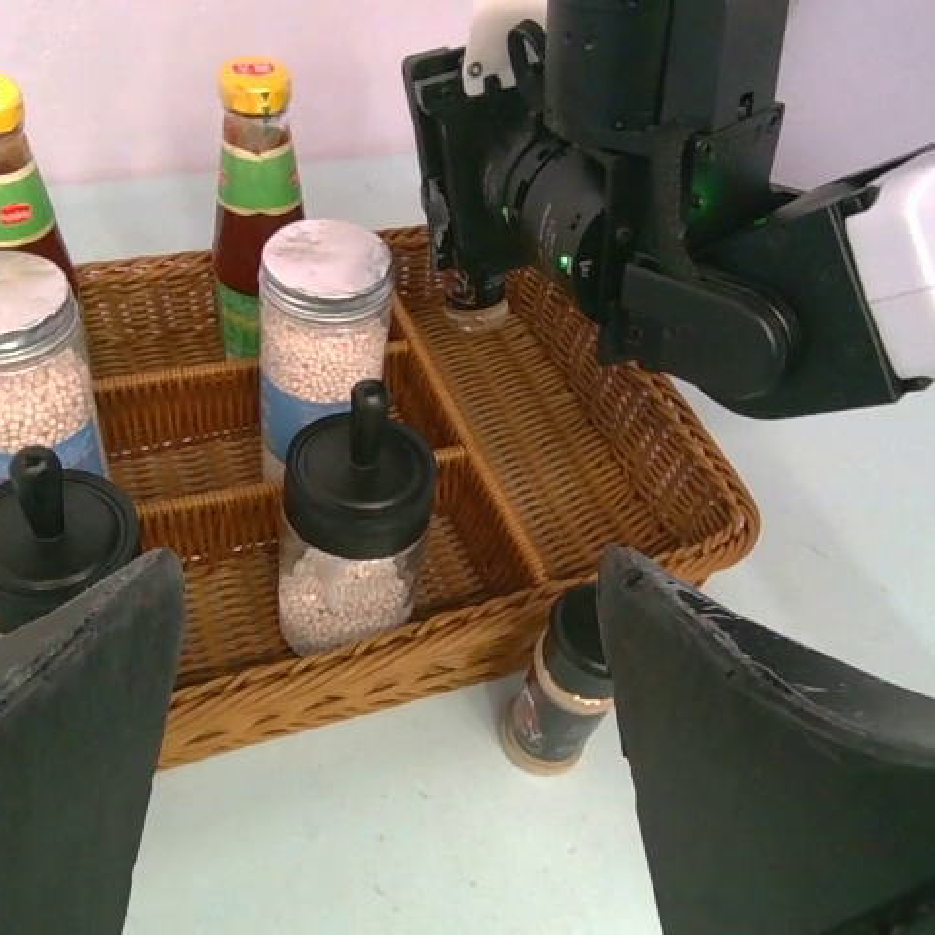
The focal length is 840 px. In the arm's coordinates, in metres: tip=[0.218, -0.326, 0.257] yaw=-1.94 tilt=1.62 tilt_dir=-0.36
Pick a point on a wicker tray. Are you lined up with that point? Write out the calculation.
Wicker tray: at (721, 509)
Going straight down, the gripper lands at: (313, 932)
Offset right in the image ≈ 0.191 m
Offset up in the image ≈ 0.184 m
Image right, in the arm's axes = (cos(yaw), sin(yaw)) = (cos(-1.94), sin(-1.94)) = (-0.361, -0.933)
Image up, in the arm's axes = (-sin(yaw), cos(yaw)) = (0.933, -0.361)
Move = offset right × image right + offset up × image up = 0.191 × (-0.361, -0.933) + 0.184 × (0.933, -0.361) = (0.103, -0.245) m
New position = tip + move = (0.218, -0.326) + (0.103, -0.245) = (0.321, -0.571) m
Length of the move = √(0.103² + (-0.245)²) = 0.266 m
Lined up (within 0.02 m)? 0.266 ≥ 0.02, so no
